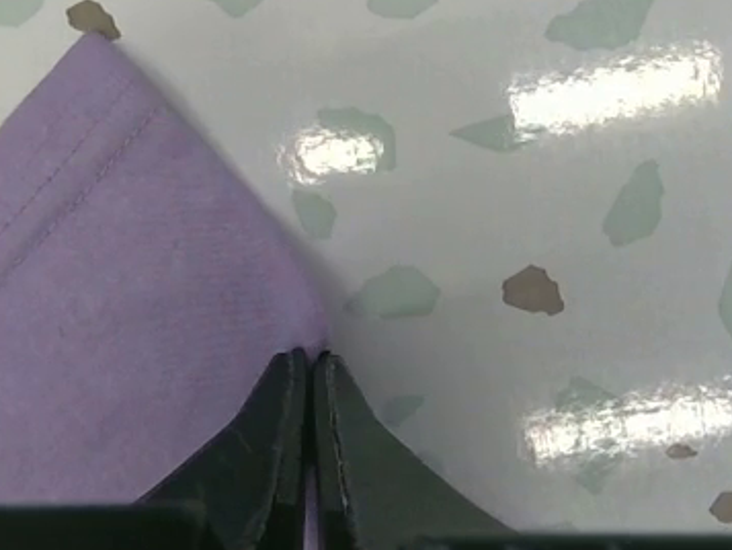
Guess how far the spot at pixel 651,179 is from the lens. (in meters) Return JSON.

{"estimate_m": 0.142}

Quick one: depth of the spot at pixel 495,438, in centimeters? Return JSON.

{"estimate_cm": 15.3}

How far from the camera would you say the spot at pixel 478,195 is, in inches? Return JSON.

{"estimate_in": 5.7}

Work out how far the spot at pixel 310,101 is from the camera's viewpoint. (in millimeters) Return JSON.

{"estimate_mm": 143}

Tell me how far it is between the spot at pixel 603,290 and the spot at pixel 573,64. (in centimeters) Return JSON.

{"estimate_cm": 4.0}

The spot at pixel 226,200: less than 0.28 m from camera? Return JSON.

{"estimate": true}

